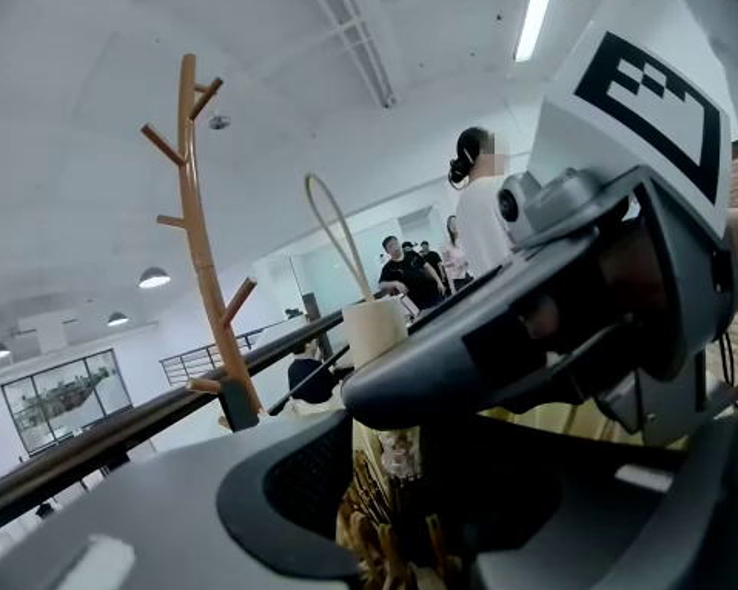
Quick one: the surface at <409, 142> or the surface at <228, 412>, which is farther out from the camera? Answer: surface at <409, 142>
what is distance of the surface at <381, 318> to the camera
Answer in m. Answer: 0.10
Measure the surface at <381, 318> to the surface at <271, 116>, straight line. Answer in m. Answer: 3.46
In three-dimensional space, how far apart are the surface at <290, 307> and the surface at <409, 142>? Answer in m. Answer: 3.80
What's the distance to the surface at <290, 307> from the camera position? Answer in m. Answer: 4.85
